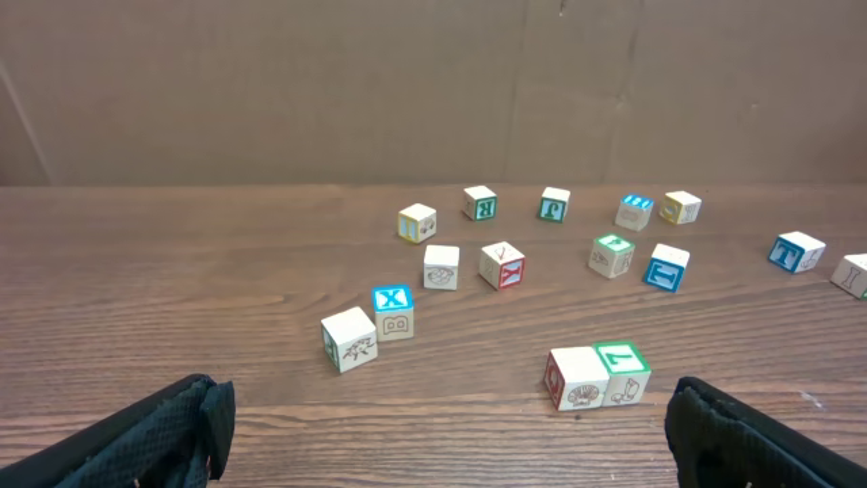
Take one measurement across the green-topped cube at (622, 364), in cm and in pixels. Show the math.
True span ≈ 4.1 cm
Edge pixels: (619, 342), (629, 403)
Span in the image = √((629 − 619)² + (403 − 342)²) = 62 px
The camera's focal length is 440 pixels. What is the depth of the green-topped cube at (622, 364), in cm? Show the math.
Distance from the camera = focal length × true span ÷ span in the image = 440 × 4.1 ÷ 62 = 29.1 cm
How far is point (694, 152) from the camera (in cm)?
62.6
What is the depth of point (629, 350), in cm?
30.3
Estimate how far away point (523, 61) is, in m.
0.55
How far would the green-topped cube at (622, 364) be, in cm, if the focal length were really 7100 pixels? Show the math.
Distance from the camera = focal length × true span ÷ span in the image = 7100 × 4.1 ÷ 62 = 469.5 cm
